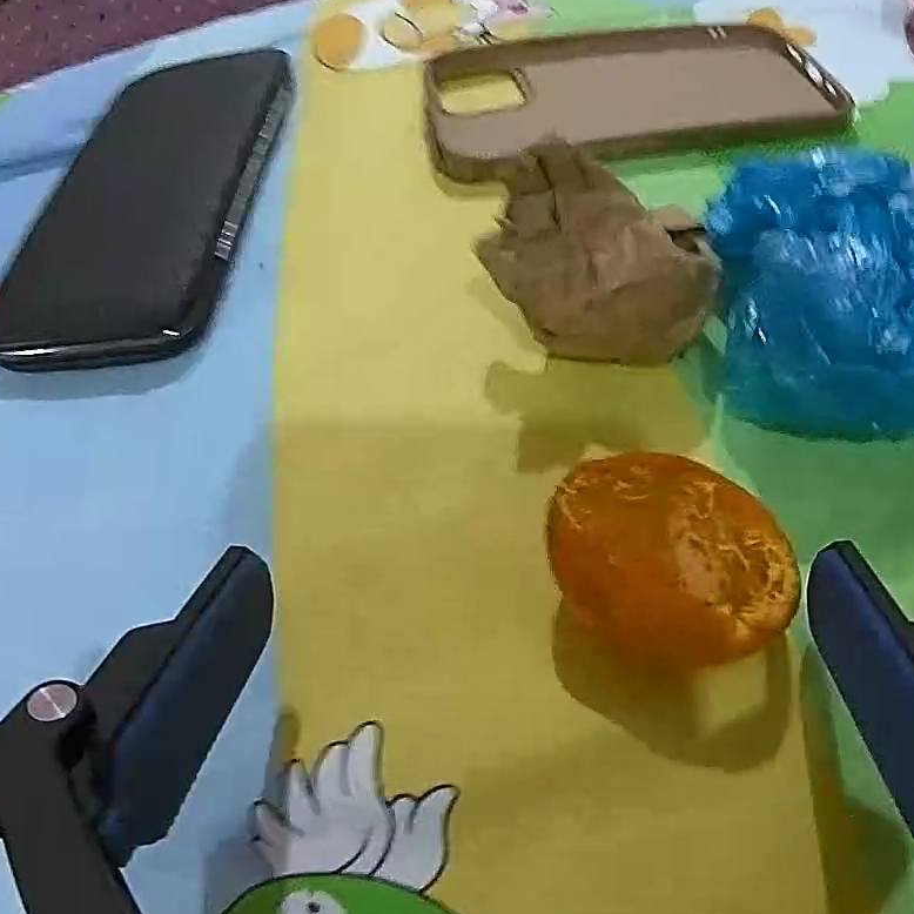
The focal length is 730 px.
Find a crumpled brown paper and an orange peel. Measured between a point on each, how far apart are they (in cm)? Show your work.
Crumpled brown paper: pixel (599, 266), depth ≈ 15.0 cm
Orange peel: pixel (672, 571), depth ≈ 10.8 cm
Offset in the image plane ≈ 5.3 cm
Depth offset = 15.0 − 10.8 = 4.2 cm
Total distance = √(offset in the image plane² + depth offset²) = √(5.3² + 4.2²) = 6.8 cm
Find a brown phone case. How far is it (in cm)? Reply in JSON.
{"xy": [637, 94], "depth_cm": 24.6}
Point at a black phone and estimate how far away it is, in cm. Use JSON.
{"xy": [147, 206], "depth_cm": 20.3}
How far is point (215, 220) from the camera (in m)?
0.198
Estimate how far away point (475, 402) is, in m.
0.166
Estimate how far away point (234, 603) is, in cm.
9.6
